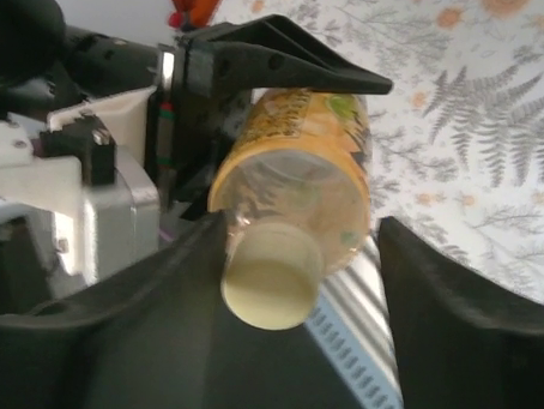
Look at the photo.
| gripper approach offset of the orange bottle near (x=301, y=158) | 1.1 inches. |
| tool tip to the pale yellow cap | 0.9 inches. |
